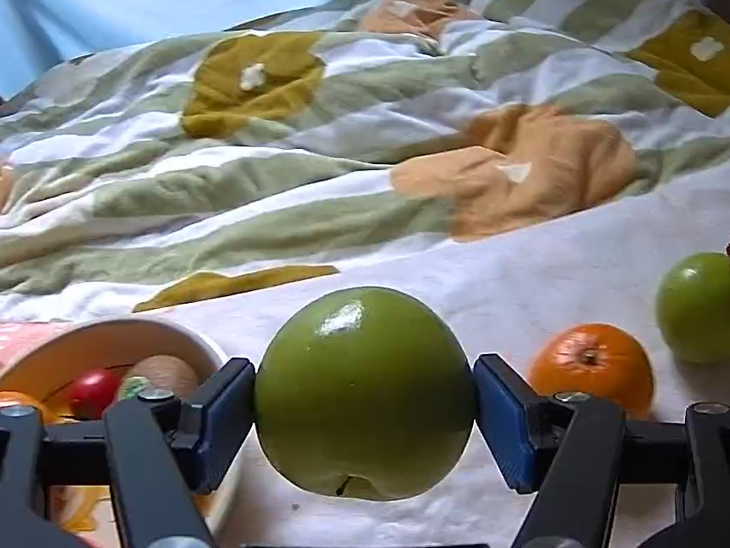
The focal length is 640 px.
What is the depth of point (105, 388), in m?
0.331
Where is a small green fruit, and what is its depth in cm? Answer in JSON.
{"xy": [699, 308], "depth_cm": 26.6}
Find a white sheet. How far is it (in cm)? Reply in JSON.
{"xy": [545, 266], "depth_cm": 36.5}
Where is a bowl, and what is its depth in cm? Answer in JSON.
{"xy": [204, 347], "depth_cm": 32.7}
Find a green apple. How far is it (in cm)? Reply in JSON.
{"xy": [366, 393], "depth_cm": 12.6}
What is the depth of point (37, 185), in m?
0.957
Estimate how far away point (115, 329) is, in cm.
35.8
